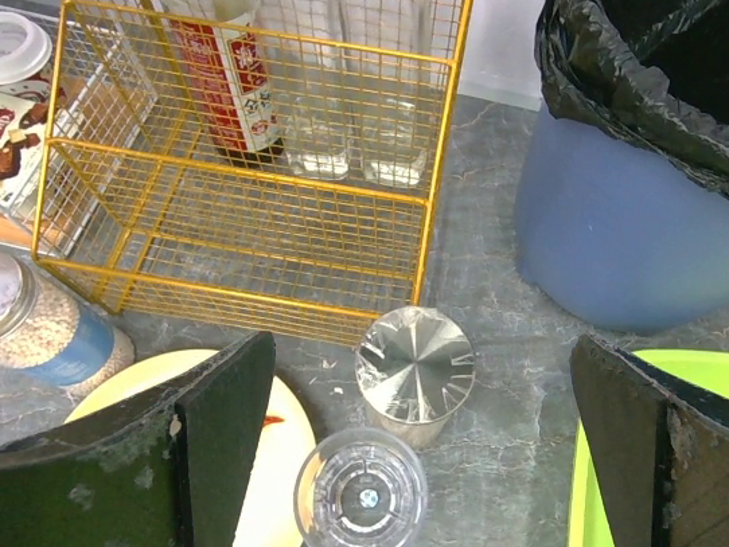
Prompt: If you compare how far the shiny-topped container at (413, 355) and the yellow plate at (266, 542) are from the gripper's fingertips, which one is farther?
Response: the yellow plate

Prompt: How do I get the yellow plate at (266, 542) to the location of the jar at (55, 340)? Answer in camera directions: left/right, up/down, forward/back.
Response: left 4.9 inches, up 6.0 inches and back 1.7 inches

